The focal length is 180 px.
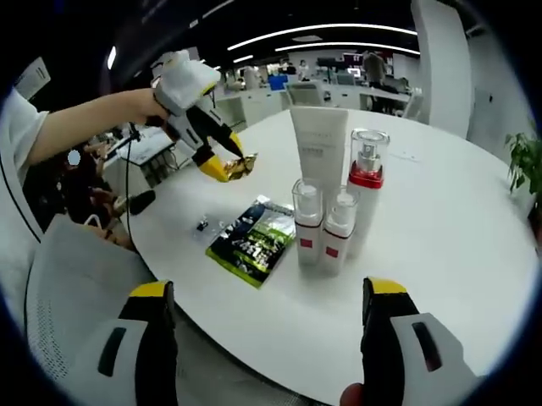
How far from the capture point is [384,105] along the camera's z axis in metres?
2.215

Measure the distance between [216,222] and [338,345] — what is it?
294 mm

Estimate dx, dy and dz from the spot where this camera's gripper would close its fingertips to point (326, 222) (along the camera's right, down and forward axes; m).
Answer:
(0.047, -0.037, 0.044)

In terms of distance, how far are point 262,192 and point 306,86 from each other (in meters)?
1.883

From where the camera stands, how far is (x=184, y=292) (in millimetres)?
228

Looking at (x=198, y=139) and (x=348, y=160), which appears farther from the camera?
(x=348, y=160)

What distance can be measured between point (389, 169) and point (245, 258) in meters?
0.398

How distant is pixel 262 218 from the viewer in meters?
0.318

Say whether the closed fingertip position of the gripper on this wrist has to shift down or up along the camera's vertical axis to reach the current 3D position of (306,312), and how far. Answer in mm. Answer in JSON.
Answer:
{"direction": "down", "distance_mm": 76}

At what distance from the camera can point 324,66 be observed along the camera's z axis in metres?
3.844

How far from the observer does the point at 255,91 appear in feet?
8.800

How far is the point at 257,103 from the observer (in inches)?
101.61

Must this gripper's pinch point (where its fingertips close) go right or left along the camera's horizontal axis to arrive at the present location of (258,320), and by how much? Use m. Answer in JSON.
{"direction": "left", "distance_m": 0.023}

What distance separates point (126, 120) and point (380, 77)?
4252mm

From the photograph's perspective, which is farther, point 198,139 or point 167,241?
point 167,241

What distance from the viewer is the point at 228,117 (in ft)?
11.220

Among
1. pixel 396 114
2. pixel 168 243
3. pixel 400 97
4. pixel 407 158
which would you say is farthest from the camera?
pixel 396 114

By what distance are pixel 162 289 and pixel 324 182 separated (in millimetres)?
182

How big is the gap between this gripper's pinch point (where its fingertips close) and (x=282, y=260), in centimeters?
12.6

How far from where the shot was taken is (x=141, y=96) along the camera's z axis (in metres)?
0.176

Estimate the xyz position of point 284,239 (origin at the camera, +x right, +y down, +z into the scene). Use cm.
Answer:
(2.5, 5.6, 27.4)

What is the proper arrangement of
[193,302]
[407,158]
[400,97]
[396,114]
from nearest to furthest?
[193,302]
[407,158]
[400,97]
[396,114]

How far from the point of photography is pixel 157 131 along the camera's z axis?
63.9 cm

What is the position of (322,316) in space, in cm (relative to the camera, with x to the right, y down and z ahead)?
(6.4, 13.5, 17.6)

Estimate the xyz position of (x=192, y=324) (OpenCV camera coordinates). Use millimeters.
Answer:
(-105, 169, 192)

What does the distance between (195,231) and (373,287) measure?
1.051 ft
